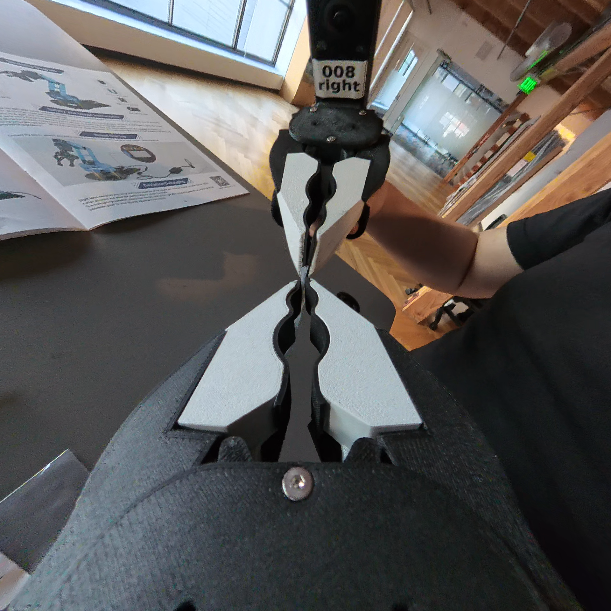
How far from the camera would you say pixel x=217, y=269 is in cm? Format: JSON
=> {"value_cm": 25.6}
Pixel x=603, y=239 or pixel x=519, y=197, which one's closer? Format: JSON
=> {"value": "pixel x=603, y=239"}
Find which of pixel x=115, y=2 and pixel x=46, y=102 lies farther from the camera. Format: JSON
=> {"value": "pixel x=115, y=2"}
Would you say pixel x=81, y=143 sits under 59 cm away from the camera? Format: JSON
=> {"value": true}
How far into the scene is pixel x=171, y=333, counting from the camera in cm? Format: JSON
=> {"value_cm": 19.5}
